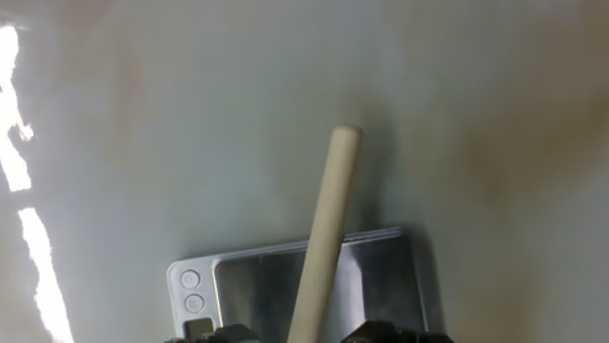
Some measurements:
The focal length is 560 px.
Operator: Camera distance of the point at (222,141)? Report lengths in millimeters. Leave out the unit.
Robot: 288
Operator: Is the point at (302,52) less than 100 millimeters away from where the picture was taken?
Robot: No
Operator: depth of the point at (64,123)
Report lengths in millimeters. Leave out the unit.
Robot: 292
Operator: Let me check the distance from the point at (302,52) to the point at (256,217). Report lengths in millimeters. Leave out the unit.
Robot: 87
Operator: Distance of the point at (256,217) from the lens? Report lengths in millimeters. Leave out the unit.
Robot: 289
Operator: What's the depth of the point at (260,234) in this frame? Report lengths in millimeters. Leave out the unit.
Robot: 290
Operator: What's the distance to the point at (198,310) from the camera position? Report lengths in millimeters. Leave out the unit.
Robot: 282
